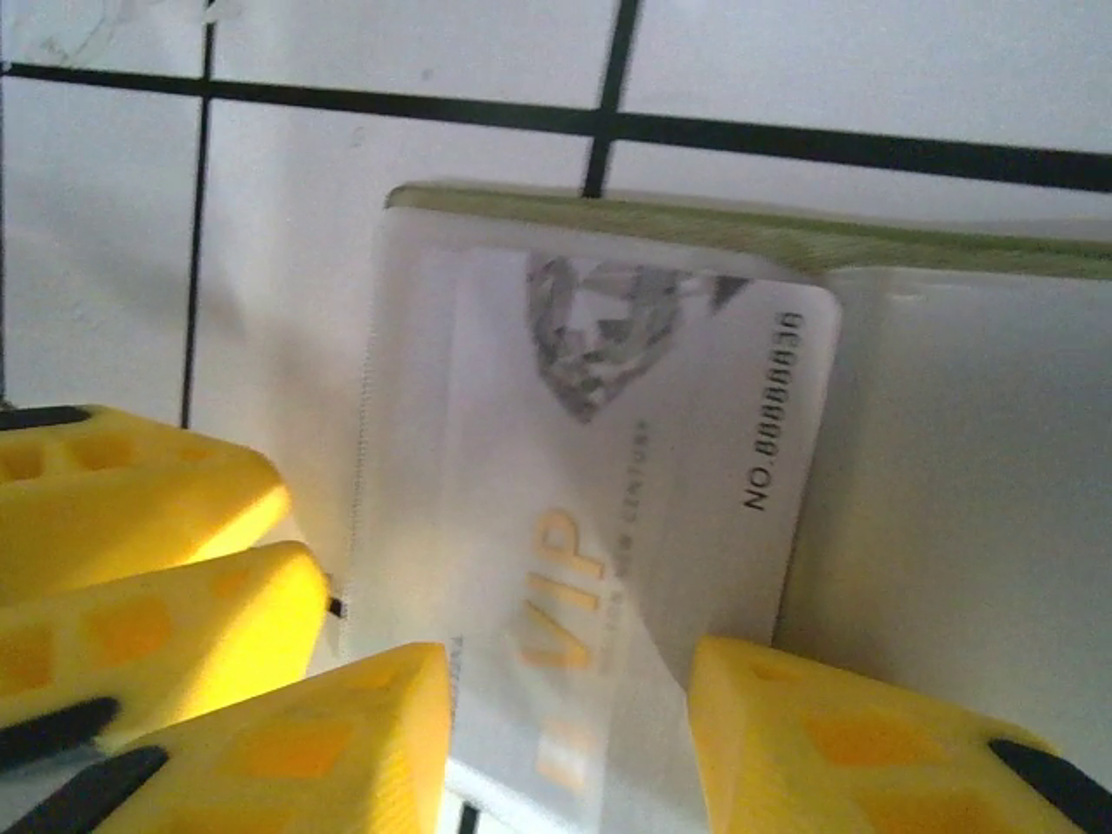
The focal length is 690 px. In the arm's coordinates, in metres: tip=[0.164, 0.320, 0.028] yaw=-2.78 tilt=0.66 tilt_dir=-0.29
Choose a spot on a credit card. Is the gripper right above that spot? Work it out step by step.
Credit card: pixel (591, 504)
Going straight down, the gripper lands at: (602, 653)
Gap right in the image ≈ -0.001 m
Gap up in the image ≈ 0.022 m
Image right, in the arm's axes = (cos(yaw), sin(yaw)) = (cos(-2.78), sin(-2.78)) = (-0.935, -0.354)
Image up, in the arm's axes = (-sin(yaw), cos(yaw)) = (0.354, -0.935)
Move = gap right × image right + gap up × image up = -0.001 × (-0.935, -0.354) + 0.022 × (0.354, -0.935) = (0.009, -0.020) m
Goal = tip + move = (0.164, 0.320) + (0.009, -0.020) = (0.173, 0.300) m
Distance to move = √(0.009² + (-0.020)²) = 0.022 m
Lined up (within 0.02 m)? 0.022 ≥ 0.02, so no
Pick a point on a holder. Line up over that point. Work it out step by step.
Holder: pixel (695, 223)
Going straight down, the gripper lands at: (602, 653)
Gap right in the image ≈ 0.013 m
Gap up in the image ≈ 0.060 m
Image right, in the arm's axes = (cos(yaw), sin(yaw)) = (cos(-2.78), sin(-2.78)) = (-0.935, -0.354)
Image up, in the arm's axes = (-sin(yaw), cos(yaw)) = (0.354, -0.935)
Move = gap right × image right + gap up × image up = 0.013 × (-0.935, -0.354) + 0.060 × (0.354, -0.935) = (0.009, -0.061) m
Goal = tip + move = (0.164, 0.320) + (0.009, -0.061) = (0.173, 0.259) m
Distance to move = √(0.009² + (-0.061)²) = 0.062 m
Lined up before the move (within 0.02 m)? 0.062 ≥ 0.02, so no
